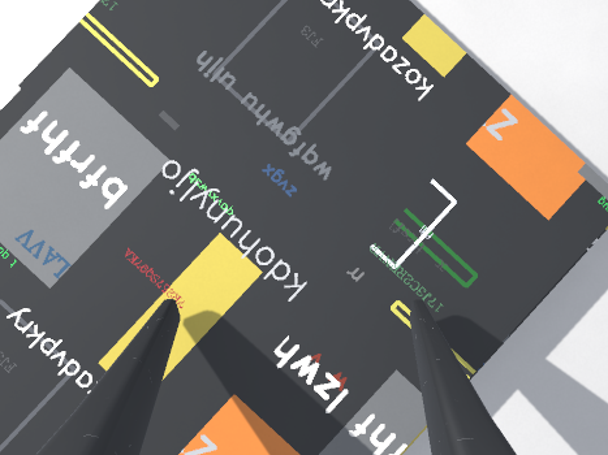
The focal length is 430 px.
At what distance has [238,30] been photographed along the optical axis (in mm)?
128

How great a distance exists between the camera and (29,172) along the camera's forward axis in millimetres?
127

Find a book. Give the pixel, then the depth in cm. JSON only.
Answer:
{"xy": [267, 233], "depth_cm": 12.5}

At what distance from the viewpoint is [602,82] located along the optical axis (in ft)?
0.448

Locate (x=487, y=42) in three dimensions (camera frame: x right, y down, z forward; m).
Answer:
(0.058, -0.059, 0.138)

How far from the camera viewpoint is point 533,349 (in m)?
0.132

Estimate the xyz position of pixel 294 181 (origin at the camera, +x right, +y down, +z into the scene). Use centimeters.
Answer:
(-0.2, -1.3, 12.5)

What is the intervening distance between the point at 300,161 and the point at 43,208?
2.91 inches

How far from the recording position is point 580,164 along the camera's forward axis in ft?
0.406

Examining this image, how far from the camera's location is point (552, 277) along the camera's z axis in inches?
4.80

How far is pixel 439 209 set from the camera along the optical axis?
124mm

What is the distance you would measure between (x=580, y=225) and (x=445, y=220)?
3.9cm

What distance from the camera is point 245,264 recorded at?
124 mm
